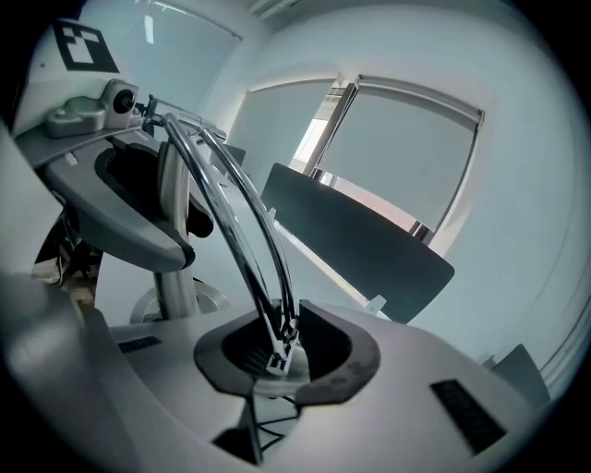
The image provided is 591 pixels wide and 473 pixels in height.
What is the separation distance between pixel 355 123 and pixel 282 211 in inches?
26.04

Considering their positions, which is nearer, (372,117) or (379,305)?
(379,305)

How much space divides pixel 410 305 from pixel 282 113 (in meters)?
1.347

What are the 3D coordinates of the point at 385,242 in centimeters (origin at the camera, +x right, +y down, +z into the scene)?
(27.0, 2.8, 37.2)

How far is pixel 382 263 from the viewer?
37.6 cm

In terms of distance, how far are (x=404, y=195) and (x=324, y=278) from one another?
527 mm

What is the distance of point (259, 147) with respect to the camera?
1.036 m

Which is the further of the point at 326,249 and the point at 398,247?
the point at 326,249

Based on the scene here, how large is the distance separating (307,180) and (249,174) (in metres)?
0.765

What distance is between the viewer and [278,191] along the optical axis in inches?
25.20

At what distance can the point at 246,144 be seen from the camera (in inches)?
45.51

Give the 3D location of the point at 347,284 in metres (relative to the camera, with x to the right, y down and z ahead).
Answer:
(0.184, 0.177, 0.452)

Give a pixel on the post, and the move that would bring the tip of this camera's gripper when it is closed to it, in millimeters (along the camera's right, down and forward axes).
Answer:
(175, 296), offset (-96, 1, -14)

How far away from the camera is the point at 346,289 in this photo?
444 millimetres

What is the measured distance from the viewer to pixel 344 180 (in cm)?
71.3

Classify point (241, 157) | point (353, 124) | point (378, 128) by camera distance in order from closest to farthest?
point (378, 128) → point (353, 124) → point (241, 157)

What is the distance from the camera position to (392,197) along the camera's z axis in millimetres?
568

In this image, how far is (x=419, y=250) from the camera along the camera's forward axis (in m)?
0.311
